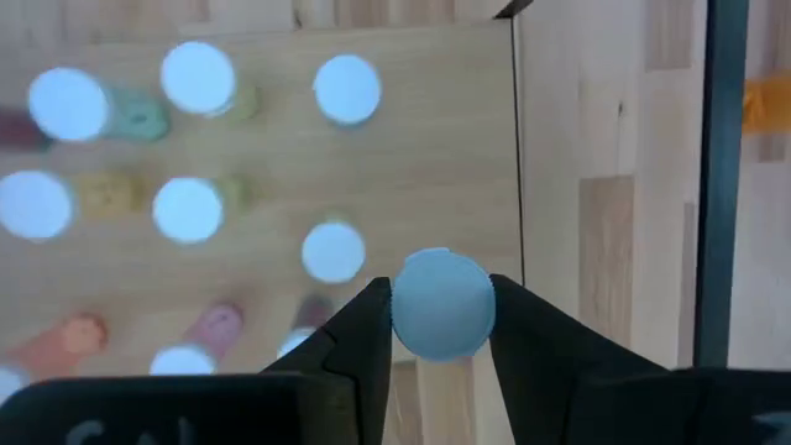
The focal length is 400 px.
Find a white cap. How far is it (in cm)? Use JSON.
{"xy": [347, 85], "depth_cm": 16.0}
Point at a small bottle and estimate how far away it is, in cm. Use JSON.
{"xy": [87, 110], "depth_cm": 14.9}
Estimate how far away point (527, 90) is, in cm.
27.9
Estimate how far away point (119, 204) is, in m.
0.207
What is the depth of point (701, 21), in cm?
28.8
